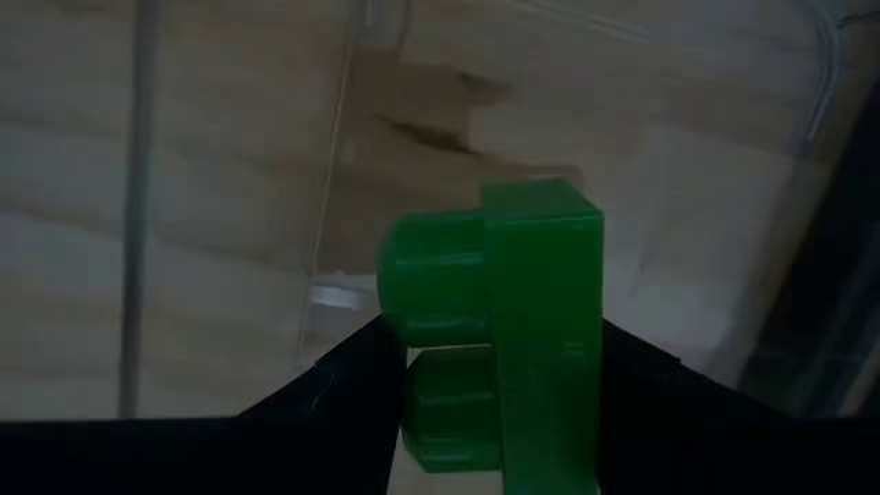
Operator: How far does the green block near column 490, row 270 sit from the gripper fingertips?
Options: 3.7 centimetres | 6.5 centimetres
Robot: 3.7 centimetres
